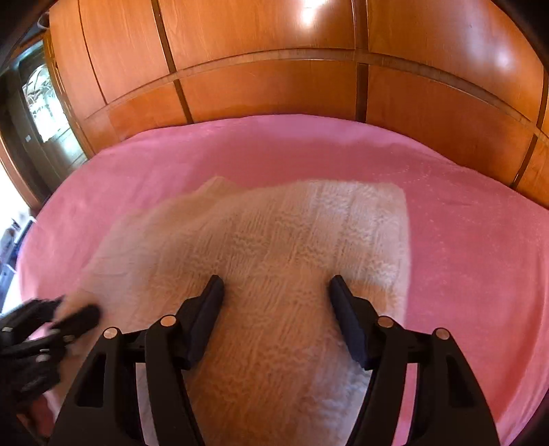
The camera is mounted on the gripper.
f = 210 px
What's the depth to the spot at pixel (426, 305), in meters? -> approximately 0.12 m
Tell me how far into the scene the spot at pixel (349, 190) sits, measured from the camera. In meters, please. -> approximately 0.16 m
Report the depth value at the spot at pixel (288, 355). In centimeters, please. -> approximately 10 cm
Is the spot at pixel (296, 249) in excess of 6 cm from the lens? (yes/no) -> yes
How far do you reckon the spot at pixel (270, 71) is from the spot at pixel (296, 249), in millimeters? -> approximately 310 mm
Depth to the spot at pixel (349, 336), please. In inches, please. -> approximately 3 in
